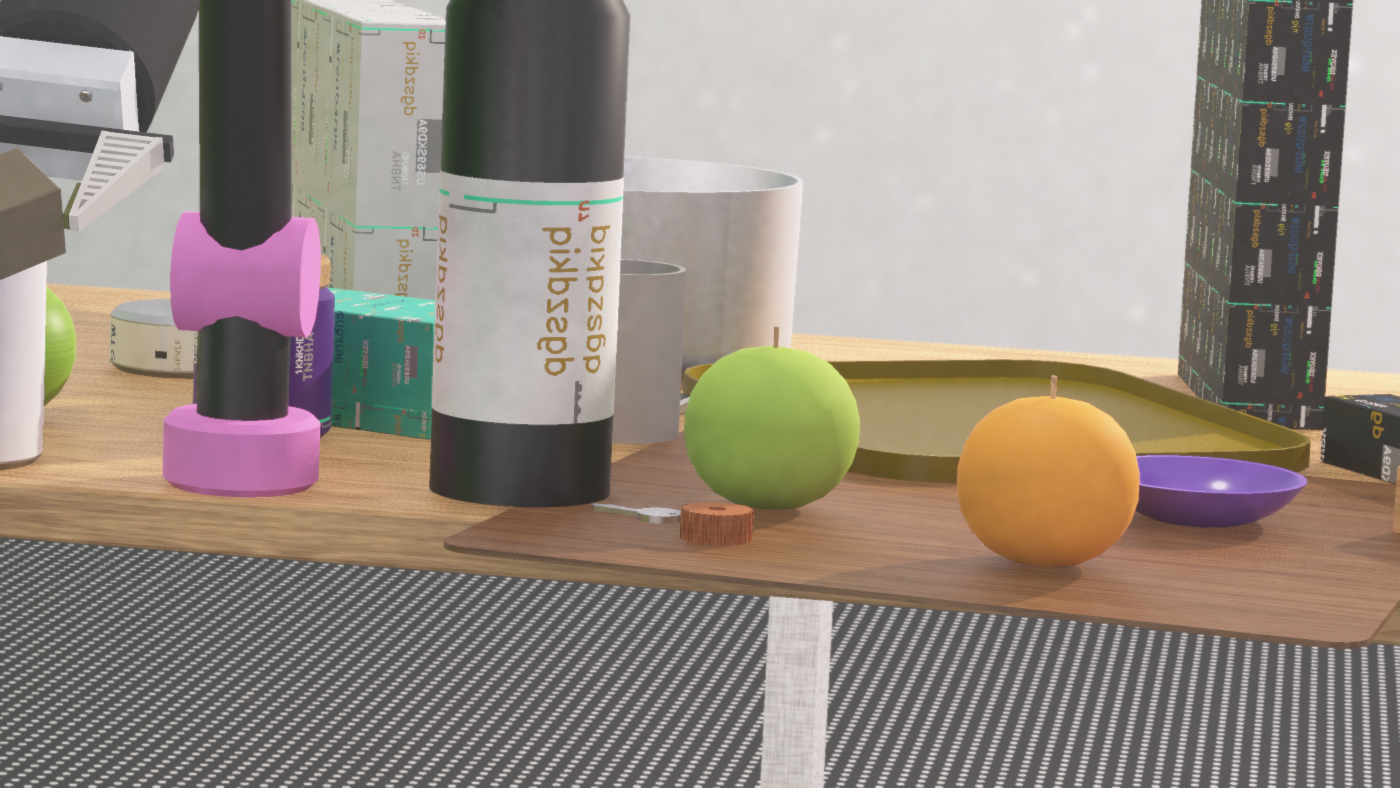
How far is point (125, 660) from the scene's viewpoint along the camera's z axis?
4976 millimetres

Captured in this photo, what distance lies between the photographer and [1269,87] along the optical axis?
7.251 ft

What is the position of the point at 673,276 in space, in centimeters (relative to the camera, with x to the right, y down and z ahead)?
(-1.4, -6.2, 207.2)

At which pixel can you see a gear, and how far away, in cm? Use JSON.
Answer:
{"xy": [716, 523], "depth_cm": 180.7}

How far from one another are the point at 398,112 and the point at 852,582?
0.59 metres

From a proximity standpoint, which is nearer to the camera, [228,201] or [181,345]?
[228,201]

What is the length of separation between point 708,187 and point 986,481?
70.5cm

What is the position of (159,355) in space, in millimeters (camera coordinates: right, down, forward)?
(-305, -22, 2234)

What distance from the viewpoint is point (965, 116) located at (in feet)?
18.27

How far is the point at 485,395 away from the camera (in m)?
1.88

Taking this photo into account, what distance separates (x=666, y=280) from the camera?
206.8cm

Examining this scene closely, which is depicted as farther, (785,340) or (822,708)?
(822,708)

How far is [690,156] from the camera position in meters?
5.66

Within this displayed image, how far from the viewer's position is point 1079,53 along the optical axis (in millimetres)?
5523

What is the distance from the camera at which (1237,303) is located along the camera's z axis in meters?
2.23

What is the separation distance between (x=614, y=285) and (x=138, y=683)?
3.06 metres

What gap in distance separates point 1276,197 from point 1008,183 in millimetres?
3357

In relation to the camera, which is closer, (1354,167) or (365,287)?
(365,287)
